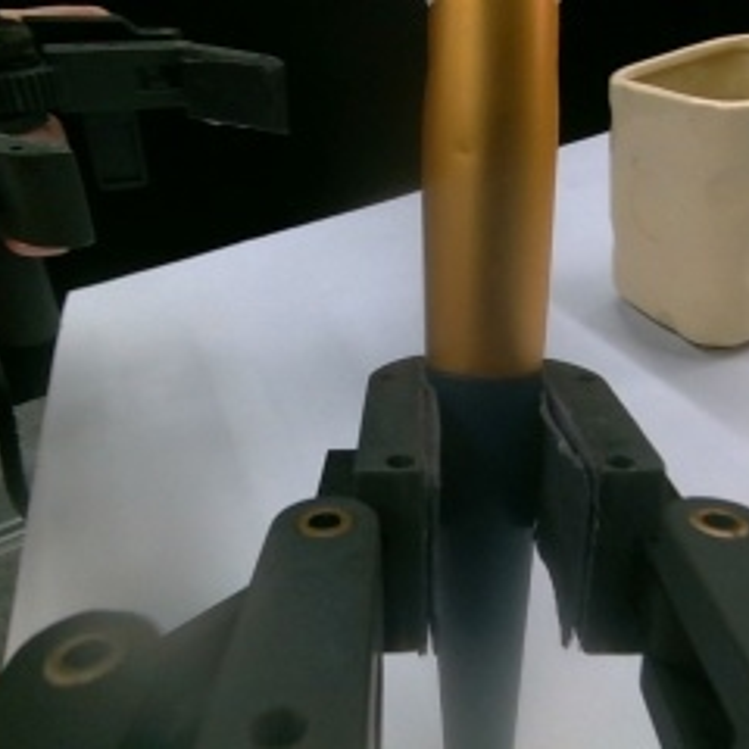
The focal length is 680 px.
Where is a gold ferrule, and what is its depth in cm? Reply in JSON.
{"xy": [491, 79], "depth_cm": 6.6}
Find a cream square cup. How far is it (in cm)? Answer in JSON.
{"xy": [741, 157], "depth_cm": 24.0}
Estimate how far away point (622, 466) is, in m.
0.073
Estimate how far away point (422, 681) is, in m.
0.197
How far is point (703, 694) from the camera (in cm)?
6.2
